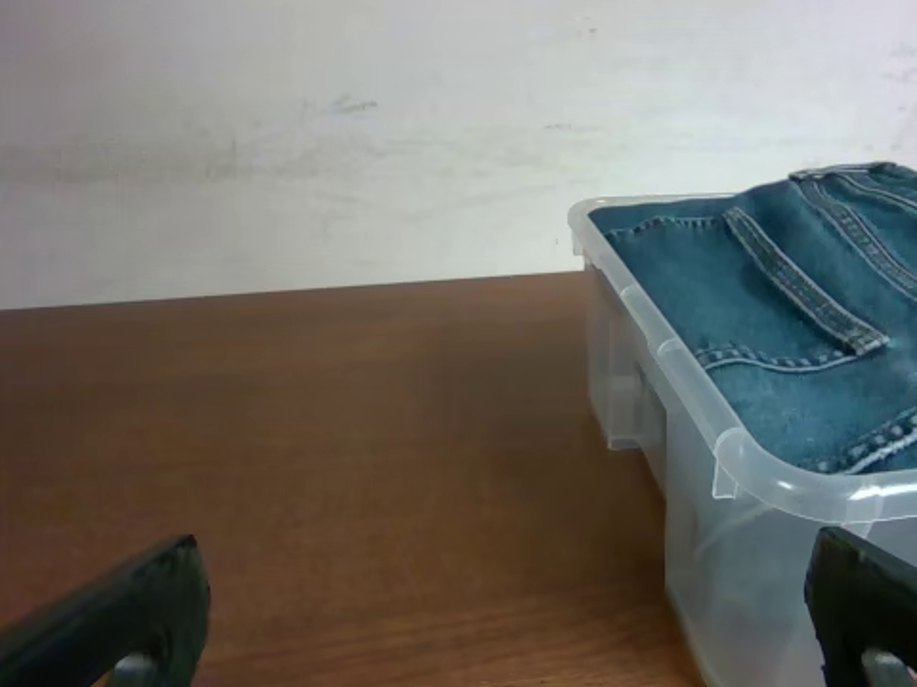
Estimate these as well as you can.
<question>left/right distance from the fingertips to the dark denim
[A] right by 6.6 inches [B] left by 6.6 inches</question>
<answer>A</answer>
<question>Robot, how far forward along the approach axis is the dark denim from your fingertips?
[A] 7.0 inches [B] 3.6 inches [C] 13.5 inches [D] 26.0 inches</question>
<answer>A</answer>
